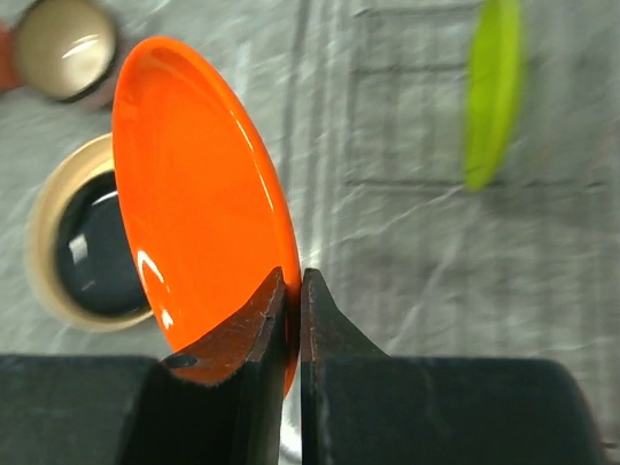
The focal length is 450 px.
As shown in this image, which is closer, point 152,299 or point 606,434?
point 152,299

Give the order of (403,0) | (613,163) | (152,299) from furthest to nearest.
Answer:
(403,0), (613,163), (152,299)

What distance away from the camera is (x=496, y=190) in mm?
389

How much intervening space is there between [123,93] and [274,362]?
15.4cm

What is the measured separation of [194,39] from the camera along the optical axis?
1.629 feet

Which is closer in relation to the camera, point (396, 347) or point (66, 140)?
point (396, 347)

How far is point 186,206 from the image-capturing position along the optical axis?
0.204 meters

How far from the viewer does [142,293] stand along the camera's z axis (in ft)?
1.423

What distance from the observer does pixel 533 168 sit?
0.385 meters

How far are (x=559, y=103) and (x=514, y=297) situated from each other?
176mm

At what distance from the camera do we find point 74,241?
1.524 ft

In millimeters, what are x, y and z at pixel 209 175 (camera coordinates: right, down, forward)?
(-41, -24, 186)

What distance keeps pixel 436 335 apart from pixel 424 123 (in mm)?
191

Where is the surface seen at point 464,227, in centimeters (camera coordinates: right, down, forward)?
(13.3, -0.4, 38.8)

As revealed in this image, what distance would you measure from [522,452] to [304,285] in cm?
9.6

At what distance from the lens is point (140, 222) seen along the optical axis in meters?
0.228

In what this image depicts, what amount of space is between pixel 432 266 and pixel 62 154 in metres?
0.421

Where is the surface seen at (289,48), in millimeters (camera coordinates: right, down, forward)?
(-21, -191, 465)

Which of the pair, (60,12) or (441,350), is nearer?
(441,350)

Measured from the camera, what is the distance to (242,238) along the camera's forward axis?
7.10 inches

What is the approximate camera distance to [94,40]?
483 mm

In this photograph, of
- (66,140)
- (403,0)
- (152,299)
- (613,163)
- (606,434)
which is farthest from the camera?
(66,140)

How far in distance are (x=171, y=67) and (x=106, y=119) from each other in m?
0.383
